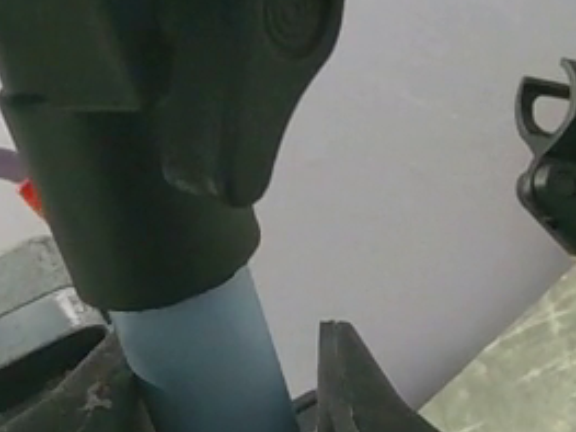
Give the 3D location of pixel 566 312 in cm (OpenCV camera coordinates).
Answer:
(18.4, 6.4, 63.3)

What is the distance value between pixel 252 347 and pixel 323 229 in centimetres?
56.9

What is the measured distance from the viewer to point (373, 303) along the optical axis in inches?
28.16

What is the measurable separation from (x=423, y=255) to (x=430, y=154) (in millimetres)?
78

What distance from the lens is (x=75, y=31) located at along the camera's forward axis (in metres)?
0.101

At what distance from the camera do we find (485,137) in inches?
26.11

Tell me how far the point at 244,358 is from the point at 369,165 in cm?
55.7

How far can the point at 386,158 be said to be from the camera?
0.669m

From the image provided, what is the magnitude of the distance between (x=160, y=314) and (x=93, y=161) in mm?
21

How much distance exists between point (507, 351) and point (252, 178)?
588 mm

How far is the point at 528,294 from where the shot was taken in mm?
714

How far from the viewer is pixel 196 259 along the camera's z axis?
113 millimetres

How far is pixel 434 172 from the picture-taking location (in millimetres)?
674

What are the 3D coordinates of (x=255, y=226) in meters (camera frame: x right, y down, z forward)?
(-0.004, 0.001, 0.119)

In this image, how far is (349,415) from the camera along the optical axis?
10.0 cm

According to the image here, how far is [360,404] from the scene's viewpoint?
0.338 feet

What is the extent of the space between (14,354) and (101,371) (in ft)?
0.202

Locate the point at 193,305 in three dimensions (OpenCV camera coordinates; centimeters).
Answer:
(-1.2, 1.1, 11.5)
